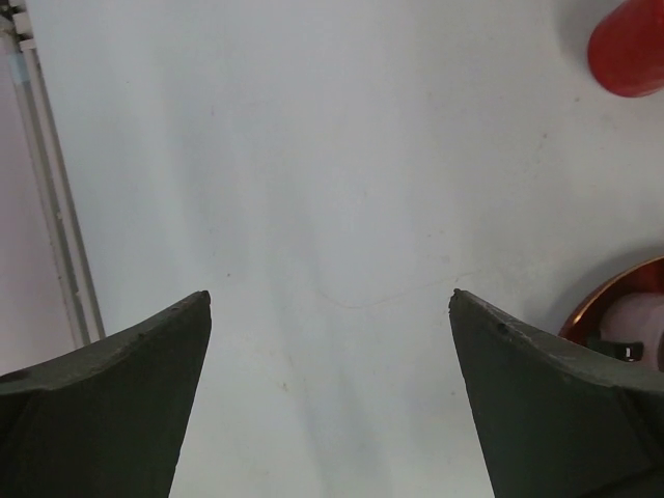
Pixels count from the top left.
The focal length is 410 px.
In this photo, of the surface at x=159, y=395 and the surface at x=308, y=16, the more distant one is the surface at x=308, y=16.
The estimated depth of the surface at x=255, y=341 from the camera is 41.2 centimetres.
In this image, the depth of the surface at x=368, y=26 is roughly 40.5 centimetres.
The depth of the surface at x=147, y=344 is 9.8 centimetres.
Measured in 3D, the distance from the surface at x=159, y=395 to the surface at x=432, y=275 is 33.1 centimetres.
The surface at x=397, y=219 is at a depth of 40.4 centimetres.
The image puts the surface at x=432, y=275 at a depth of 40.2 centimetres.
